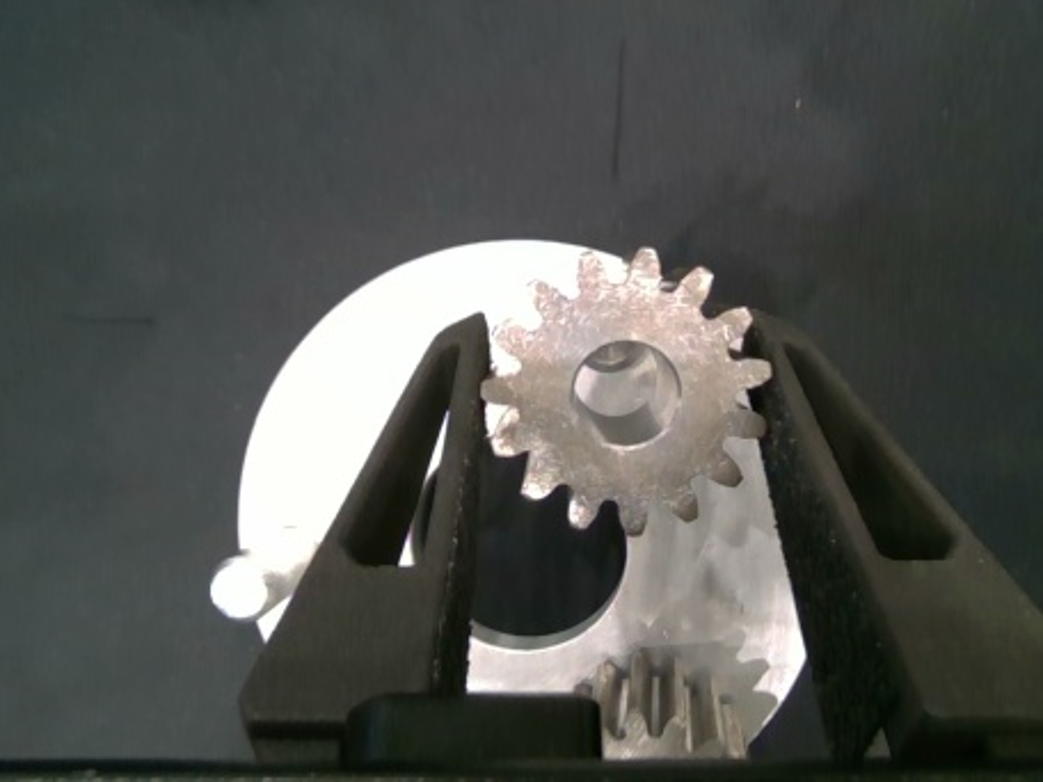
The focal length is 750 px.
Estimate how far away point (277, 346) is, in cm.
18.3
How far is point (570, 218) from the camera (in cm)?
16.9
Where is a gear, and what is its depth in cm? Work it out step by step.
Location: (630, 437)
Endpoints: (612, 499), (642, 249)
Span in the image = √((642 - 612)² + (499 - 249)²) = 252 px
True span ≈ 3.6 cm
Depth = focal length × true span / span in the image = 750 × 3.6 / 252 = 10.7 cm
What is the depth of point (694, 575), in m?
0.165
